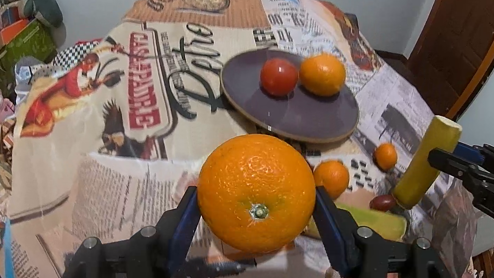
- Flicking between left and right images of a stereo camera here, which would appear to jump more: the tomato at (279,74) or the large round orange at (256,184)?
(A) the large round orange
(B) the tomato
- (A) the large round orange
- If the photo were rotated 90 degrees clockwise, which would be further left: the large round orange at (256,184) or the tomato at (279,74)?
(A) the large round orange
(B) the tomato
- (A) the large round orange
